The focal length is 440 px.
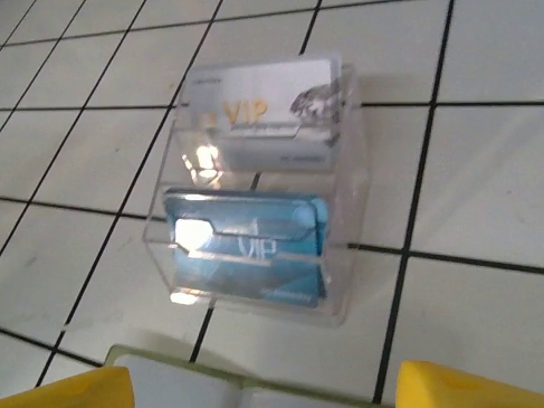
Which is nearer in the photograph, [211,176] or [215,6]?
[211,176]

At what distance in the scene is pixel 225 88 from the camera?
246mm

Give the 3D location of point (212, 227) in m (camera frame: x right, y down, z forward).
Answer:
(-0.031, 0.012, 0.228)

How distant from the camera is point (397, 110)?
0.281 metres

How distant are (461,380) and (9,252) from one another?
347mm

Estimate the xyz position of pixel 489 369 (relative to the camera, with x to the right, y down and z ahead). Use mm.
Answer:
(95, 72, 191)

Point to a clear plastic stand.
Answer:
(347,210)

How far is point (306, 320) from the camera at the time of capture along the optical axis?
8.89 inches

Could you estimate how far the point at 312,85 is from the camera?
227 millimetres

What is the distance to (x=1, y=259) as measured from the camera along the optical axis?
329 millimetres

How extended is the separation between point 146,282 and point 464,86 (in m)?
0.229

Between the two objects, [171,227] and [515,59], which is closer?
[171,227]

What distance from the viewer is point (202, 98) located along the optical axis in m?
0.253

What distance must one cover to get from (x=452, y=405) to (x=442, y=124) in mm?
221

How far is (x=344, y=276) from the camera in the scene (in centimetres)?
22.7

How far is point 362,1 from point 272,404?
0.961ft

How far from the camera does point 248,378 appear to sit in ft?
0.726

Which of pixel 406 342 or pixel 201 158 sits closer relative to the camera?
pixel 406 342
